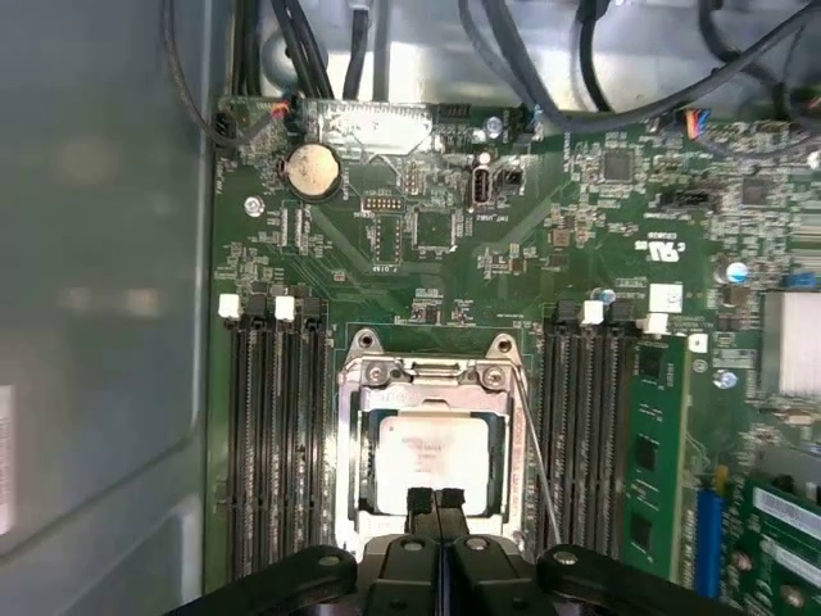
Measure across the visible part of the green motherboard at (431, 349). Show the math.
True size ≈ 22.5 cm
Edge pixels: (211, 343), (759, 358)
Size in the image = sqrt((759 - 211)^2 + (358 - 343)^2) = 548 px
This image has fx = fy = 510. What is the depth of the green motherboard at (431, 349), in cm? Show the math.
Distance from the camera = focal length * true size / size in the image = 510 * 22.5 / 548 = 20.9 cm
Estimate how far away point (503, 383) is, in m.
0.200
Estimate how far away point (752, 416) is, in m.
0.209
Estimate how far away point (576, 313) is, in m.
0.195
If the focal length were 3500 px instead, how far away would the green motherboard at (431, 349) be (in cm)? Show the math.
Distance from the camera = focal length * true size / size in the image = 3500 * 22.5 / 548 = 143.7 cm
